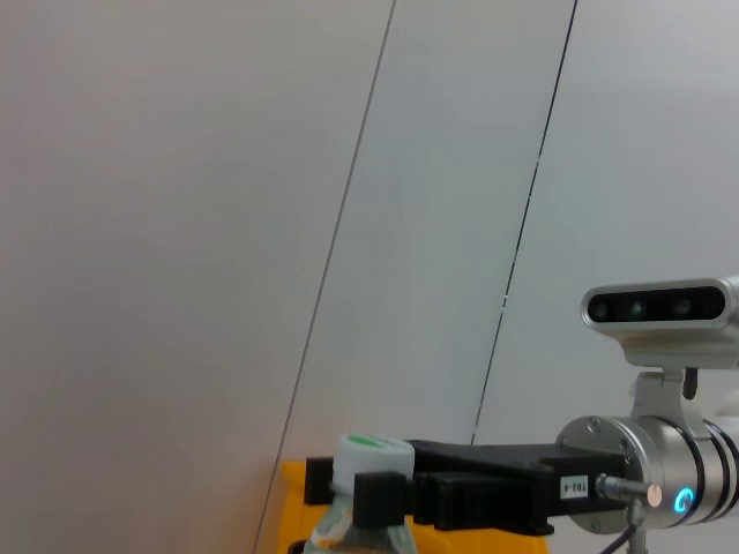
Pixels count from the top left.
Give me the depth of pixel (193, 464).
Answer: 56.3 centimetres
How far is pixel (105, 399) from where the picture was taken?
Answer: 48.8 centimetres
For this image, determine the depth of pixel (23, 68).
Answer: 40.9 centimetres
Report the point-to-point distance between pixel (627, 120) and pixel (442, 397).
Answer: 44.7 centimetres
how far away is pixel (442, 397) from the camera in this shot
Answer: 89.3 centimetres
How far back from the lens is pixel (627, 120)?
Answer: 95.2 centimetres
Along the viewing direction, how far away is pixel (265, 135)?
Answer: 57.1 centimetres
